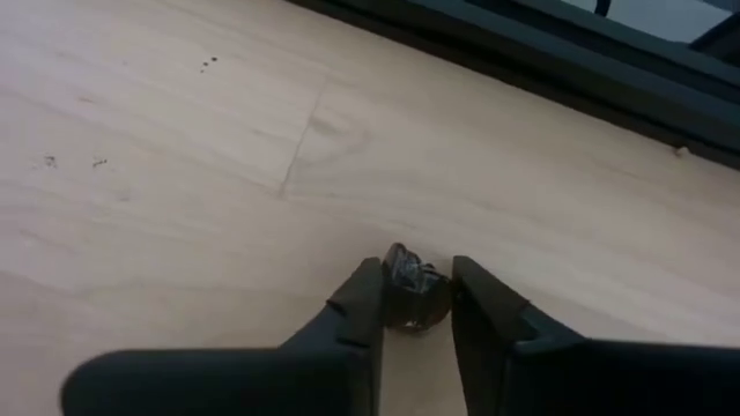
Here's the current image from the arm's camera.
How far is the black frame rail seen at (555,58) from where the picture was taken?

117 millimeters from the camera.

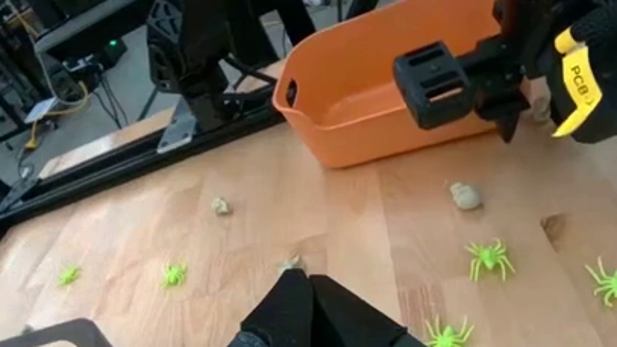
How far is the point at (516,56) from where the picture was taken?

309 millimeters from the camera.

